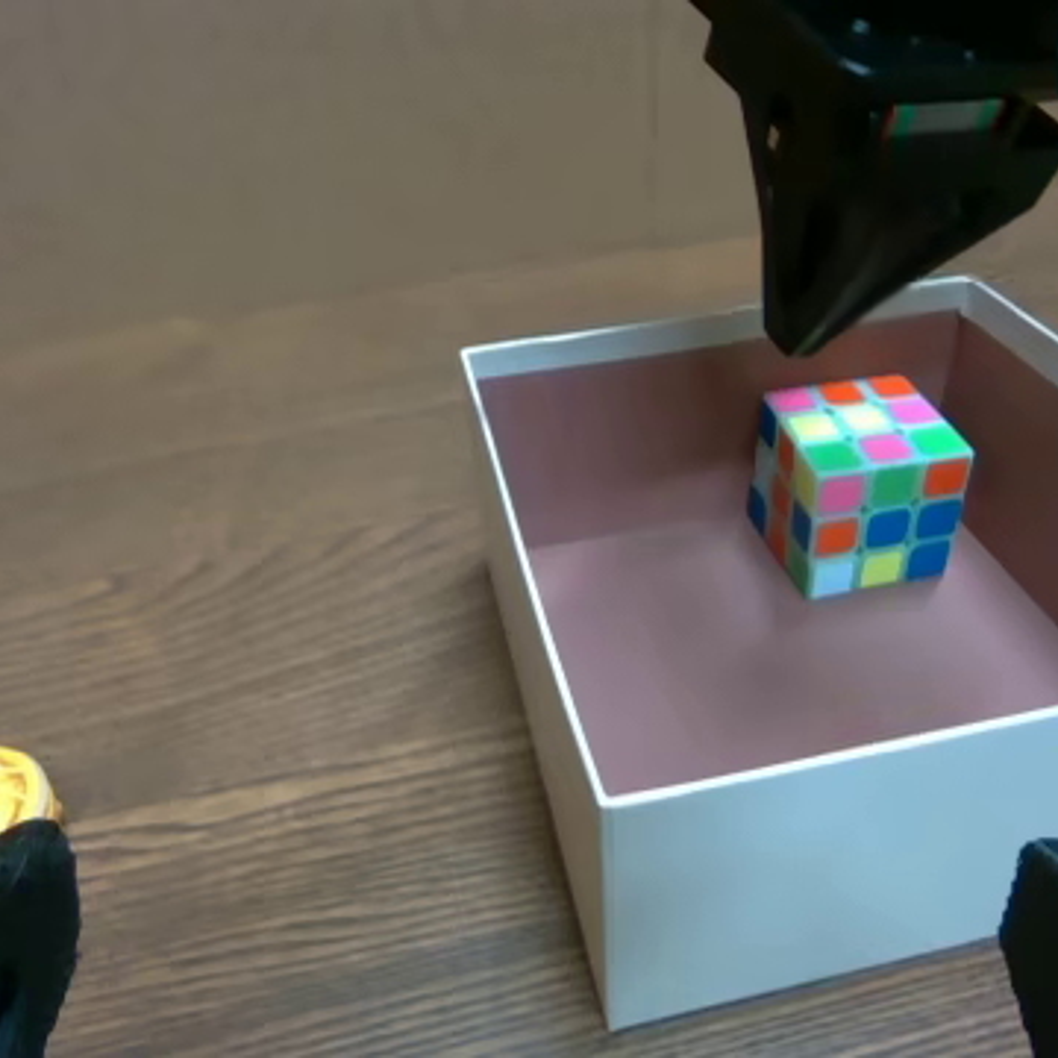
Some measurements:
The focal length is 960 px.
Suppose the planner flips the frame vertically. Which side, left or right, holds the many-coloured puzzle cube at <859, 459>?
right
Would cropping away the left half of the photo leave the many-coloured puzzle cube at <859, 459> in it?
yes
